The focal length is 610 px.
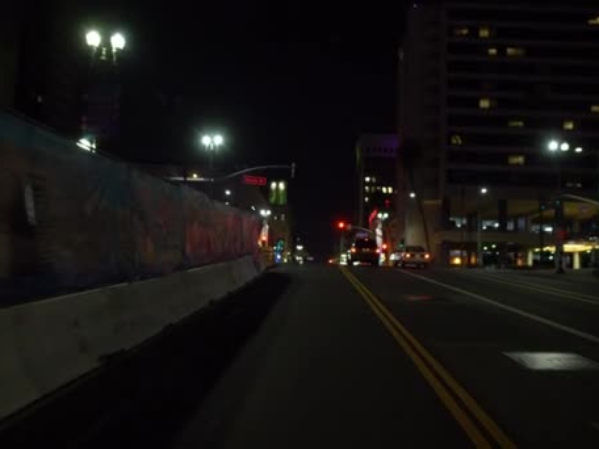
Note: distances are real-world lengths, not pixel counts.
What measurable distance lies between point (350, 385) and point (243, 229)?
56.7 ft

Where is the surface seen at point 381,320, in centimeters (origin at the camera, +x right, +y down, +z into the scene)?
(163, 192, 1202)

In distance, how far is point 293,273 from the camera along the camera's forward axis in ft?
100

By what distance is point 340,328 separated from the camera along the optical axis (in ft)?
35.6

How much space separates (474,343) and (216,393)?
4.80m

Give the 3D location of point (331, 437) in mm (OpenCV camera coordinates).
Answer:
(259, 1718, 4868)

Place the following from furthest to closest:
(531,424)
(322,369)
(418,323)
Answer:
(418,323) → (322,369) → (531,424)

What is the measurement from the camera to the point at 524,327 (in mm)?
11397

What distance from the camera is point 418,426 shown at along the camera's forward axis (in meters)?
5.19

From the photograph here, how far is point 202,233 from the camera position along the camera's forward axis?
15328 mm

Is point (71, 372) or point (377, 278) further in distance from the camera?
point (377, 278)

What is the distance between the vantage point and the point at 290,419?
5.33 m

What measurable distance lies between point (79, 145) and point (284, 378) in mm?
3970

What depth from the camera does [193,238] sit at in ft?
46.5

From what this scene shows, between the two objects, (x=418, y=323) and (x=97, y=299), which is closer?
(x=97, y=299)

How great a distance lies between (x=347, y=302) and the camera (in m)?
15.8

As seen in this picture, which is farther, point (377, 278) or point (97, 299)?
point (377, 278)

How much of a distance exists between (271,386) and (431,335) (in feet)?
14.7

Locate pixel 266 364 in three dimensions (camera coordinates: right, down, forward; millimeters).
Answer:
(-422, 1764, 7640)

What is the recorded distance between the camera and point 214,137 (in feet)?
119

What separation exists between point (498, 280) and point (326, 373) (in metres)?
24.0

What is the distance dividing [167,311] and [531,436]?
285 inches

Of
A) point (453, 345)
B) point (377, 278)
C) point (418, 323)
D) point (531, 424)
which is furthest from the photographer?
point (377, 278)
